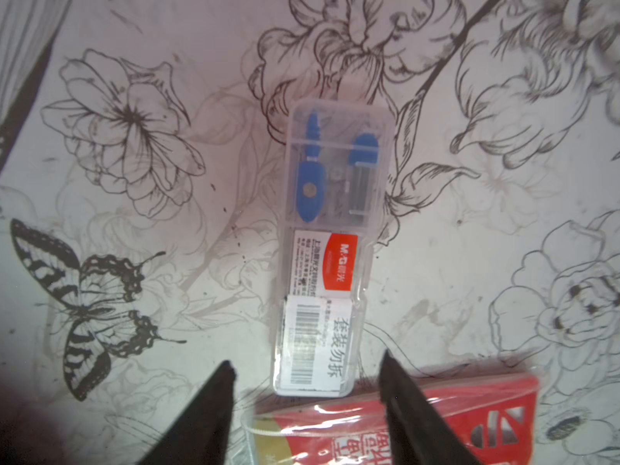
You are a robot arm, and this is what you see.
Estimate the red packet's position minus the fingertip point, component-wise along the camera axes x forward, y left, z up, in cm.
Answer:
(5.3, -1.6, -5.7)
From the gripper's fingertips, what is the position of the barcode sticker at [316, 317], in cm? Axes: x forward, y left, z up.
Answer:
(2.6, -0.5, 1.2)
